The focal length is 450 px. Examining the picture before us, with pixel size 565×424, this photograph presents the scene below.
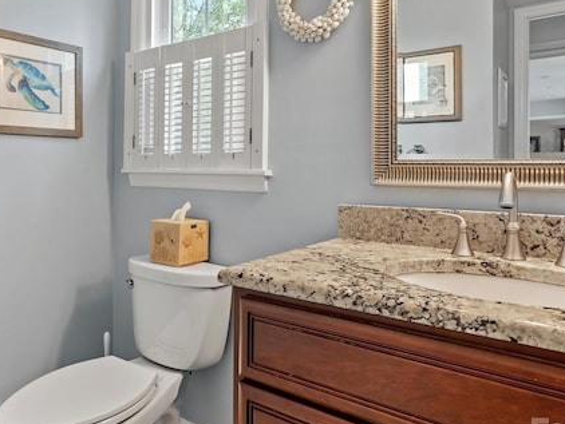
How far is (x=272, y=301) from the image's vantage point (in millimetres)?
905

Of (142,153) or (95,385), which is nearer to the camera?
(95,385)

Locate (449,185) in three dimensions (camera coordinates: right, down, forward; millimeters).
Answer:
(449, -77, 1270)

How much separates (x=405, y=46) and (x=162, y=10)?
120 cm

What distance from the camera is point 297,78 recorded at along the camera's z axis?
4.96ft

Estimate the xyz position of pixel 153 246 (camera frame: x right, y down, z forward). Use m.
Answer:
(-0.49, 0.13, 1.69)

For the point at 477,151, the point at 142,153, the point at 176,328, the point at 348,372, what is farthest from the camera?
the point at 142,153

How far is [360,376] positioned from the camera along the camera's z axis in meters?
0.81

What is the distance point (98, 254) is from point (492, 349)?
5.90 feet

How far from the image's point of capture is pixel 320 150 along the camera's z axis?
1492 millimetres

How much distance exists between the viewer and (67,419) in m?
1.24

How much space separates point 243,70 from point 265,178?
0.41 meters

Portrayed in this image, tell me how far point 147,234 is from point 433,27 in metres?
1.40

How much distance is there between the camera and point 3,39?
161cm

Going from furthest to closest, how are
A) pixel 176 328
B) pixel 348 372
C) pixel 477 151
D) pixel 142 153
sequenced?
pixel 142 153, pixel 176 328, pixel 477 151, pixel 348 372

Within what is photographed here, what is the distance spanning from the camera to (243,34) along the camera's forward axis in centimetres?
159

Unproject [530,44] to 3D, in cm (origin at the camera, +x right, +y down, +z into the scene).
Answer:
(63, -43, 117)

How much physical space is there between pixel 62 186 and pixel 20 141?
0.26m

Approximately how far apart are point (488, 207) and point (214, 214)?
96 centimetres

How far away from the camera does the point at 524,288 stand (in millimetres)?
1036

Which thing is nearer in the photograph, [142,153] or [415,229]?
[415,229]

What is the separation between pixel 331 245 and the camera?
1.28 m
